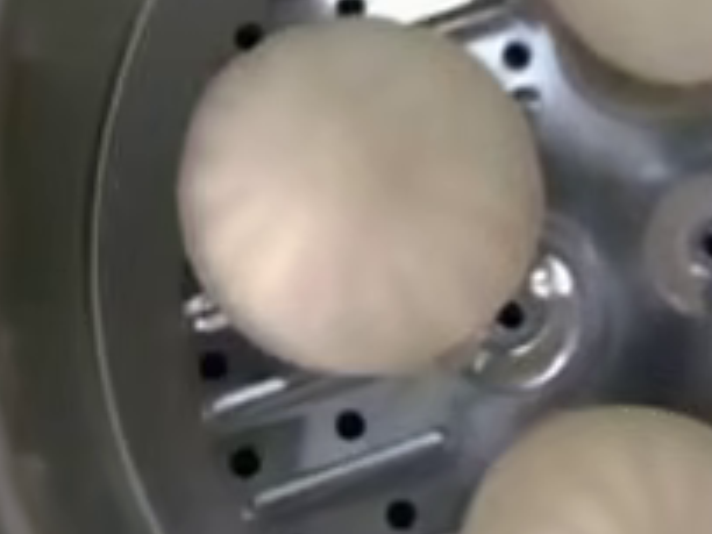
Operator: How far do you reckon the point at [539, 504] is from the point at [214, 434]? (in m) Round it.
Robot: 0.08 meters
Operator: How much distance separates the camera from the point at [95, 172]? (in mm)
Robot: It's 266 millimeters away.
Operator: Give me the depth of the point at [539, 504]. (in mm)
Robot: About 221 millimeters.
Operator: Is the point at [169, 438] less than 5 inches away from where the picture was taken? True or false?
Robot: False
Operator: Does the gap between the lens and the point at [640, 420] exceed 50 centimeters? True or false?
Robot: False
